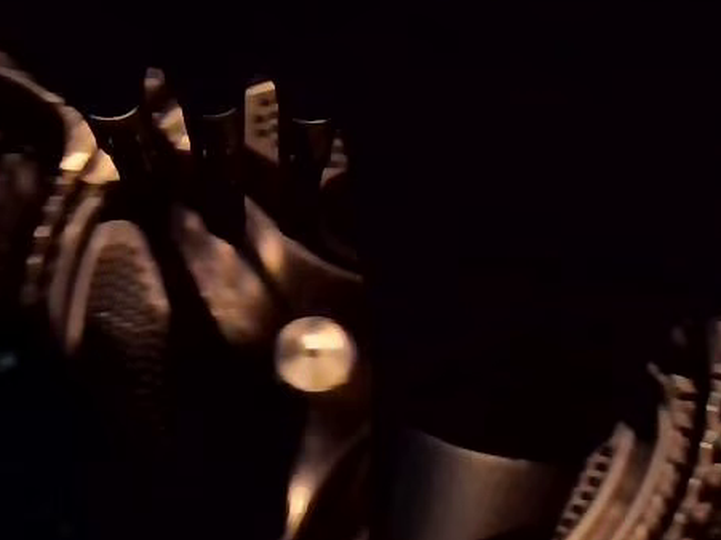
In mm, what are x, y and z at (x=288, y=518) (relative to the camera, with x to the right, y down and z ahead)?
(-13, 43, 81)

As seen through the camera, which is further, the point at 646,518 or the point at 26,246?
the point at 26,246

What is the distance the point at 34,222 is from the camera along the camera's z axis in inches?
3.68

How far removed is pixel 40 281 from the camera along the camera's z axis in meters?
0.092

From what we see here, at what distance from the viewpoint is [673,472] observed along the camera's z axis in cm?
7.0

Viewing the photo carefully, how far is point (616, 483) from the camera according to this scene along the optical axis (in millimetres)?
71

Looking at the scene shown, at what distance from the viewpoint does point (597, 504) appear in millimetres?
70

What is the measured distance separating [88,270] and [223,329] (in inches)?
1.22

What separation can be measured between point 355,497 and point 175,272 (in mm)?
54

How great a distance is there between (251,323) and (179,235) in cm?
2.3

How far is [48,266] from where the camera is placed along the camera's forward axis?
93mm

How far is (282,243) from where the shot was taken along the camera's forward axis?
0.089 meters

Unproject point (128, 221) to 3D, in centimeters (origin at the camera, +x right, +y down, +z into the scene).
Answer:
(-4.7, -1.0, 9.4)

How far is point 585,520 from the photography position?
0.227 ft

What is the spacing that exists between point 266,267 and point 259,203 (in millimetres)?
12

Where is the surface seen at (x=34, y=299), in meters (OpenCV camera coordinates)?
(-0.065, 0.006, 0.091)

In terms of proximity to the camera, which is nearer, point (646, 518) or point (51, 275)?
point (646, 518)

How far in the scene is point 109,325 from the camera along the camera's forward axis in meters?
0.090
